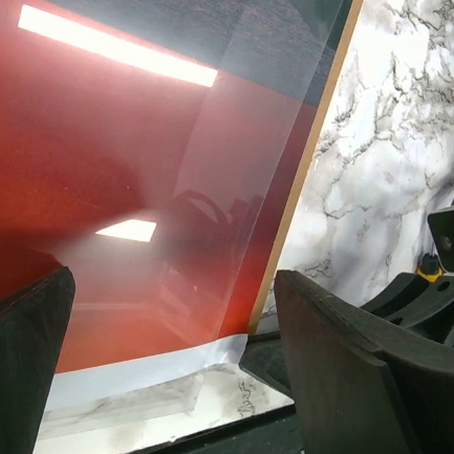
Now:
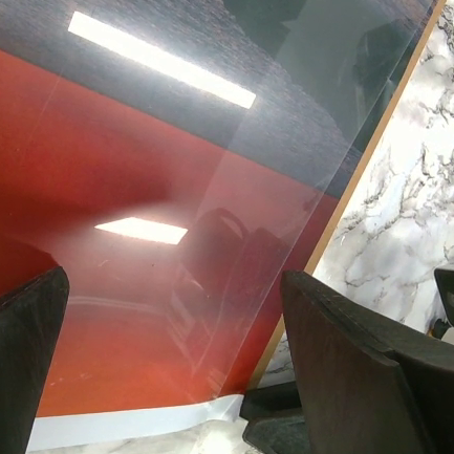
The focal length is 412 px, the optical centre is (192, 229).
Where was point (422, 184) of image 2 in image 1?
[395, 100]
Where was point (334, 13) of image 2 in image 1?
out of view
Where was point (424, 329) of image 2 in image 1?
[411, 268]
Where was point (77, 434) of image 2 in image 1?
hidden
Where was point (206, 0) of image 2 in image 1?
out of view
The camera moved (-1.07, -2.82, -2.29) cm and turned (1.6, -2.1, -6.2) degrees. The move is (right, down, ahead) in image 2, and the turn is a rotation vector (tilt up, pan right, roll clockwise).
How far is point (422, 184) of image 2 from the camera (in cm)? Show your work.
Same point in image 1: (395, 100)
Lens distortion: small
Without the rotation = (395, 100) rotated by (-1.6, 2.1, 6.2) degrees = (425, 134)
Disparity in y = 134 - 184 = -50 px
Pixels from centre = 134 - 229 = -95 px
Depth = (focal length · move down - pixels from centre · move ahead) / disparity = (412 · (-2.82) - (-95) · (-2.29)) / (-50) = (-1161.84 - 217.55) / (-50) = -1379.39 / (-50) = 27.6 cm
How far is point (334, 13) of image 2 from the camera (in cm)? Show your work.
Same point in image 1: out of view, so can't triangulate
Depth by eye ≈ 17.6 cm
